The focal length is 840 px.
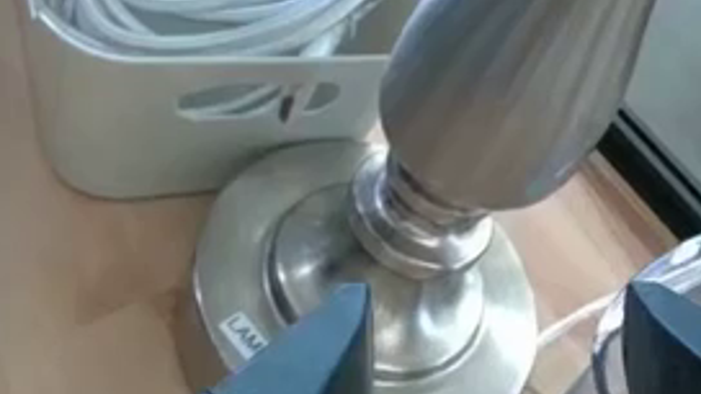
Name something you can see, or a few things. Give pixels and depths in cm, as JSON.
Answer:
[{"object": "white bin", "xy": [199, 75], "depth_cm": 27.5}]

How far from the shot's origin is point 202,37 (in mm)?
287

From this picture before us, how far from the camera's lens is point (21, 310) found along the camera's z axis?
287mm

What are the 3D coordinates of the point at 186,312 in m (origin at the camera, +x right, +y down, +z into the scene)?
(-0.053, 0.038, 0.286)

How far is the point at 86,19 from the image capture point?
0.981 ft

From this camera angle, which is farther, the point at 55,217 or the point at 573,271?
the point at 573,271

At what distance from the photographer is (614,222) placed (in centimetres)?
39.9

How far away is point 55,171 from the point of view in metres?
0.323

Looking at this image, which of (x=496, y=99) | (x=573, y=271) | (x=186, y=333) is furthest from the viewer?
(x=573, y=271)

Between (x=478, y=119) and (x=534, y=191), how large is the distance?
0.093 feet

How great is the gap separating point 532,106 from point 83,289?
17.5cm

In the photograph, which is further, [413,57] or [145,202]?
[145,202]

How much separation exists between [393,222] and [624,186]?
213 mm

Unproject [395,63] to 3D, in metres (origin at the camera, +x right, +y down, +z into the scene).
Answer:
(0.012, -0.034, 0.213)

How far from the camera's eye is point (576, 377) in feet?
1.100

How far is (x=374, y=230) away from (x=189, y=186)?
10.2 centimetres

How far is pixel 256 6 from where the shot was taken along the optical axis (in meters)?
0.301

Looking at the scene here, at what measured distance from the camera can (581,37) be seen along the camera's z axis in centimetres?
18.7
